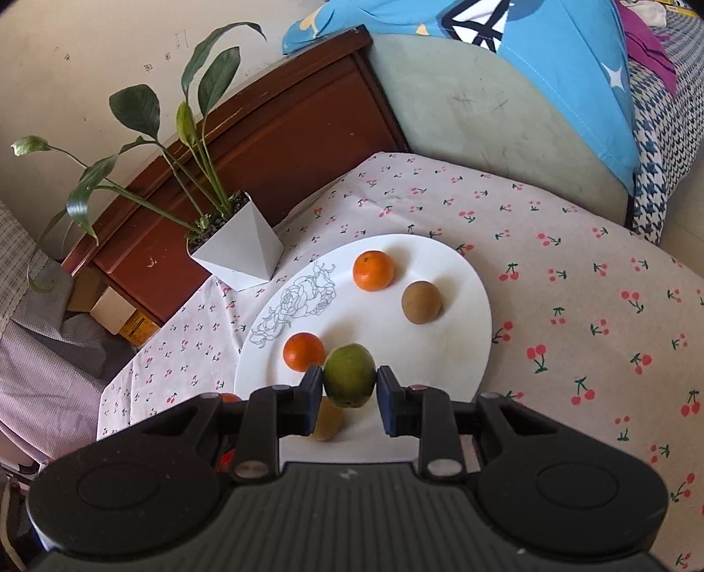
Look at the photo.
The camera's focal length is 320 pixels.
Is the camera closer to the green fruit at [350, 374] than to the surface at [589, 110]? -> Yes
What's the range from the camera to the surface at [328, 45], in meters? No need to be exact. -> 0.31 m
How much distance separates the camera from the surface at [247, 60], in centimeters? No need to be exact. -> 59 cm
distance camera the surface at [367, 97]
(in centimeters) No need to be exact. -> 38 cm
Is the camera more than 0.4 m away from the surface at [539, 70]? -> No
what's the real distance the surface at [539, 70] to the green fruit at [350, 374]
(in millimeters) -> 256 mm
